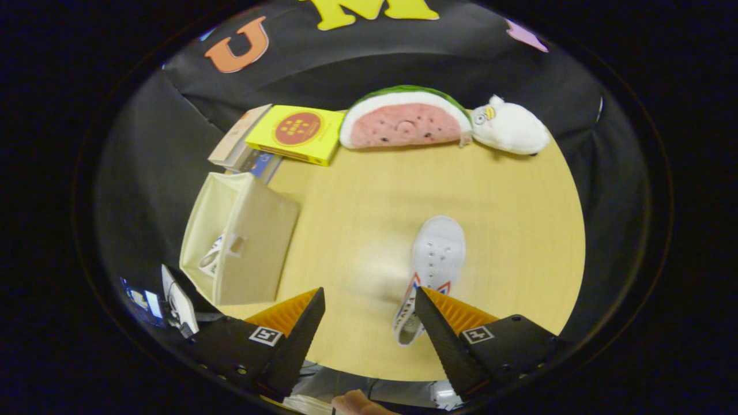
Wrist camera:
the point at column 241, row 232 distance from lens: 0.242 m
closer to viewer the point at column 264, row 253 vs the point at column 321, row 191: The point at column 264, row 253
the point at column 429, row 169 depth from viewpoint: 0.372 m
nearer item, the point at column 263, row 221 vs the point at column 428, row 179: The point at column 263, row 221
